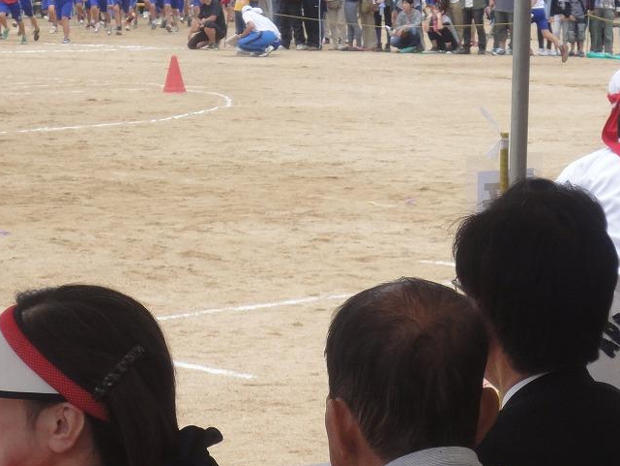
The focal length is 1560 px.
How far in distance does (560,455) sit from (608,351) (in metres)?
0.71

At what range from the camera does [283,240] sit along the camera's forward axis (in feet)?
35.5

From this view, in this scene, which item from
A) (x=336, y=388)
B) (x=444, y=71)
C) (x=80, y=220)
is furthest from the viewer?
(x=444, y=71)

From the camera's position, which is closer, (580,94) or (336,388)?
(336,388)

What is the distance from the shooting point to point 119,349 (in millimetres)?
2519

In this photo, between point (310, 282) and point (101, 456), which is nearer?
point (101, 456)

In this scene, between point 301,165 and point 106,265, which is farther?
point 301,165

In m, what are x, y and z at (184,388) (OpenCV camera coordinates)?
(-0.58, 0.72, 7.26)

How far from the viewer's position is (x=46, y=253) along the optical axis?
33.6ft

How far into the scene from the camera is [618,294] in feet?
11.1

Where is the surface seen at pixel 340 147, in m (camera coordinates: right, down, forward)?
(0.31, -0.84, 15.43)

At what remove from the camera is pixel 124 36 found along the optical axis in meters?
35.6

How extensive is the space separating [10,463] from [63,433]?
12 cm

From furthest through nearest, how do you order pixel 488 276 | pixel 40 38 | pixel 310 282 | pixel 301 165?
pixel 40 38 > pixel 301 165 > pixel 310 282 > pixel 488 276

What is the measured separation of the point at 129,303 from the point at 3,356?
0.71 feet

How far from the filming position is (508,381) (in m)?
2.95

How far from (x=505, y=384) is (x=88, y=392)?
0.86 meters

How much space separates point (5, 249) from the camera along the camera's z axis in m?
10.4

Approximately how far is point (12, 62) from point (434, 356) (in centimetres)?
2467

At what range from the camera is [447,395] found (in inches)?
90.9

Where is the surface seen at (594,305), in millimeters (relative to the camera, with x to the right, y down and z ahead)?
(546, 139, 2960)

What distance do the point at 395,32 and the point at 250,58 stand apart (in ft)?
13.3

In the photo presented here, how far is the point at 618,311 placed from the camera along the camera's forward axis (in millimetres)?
3339
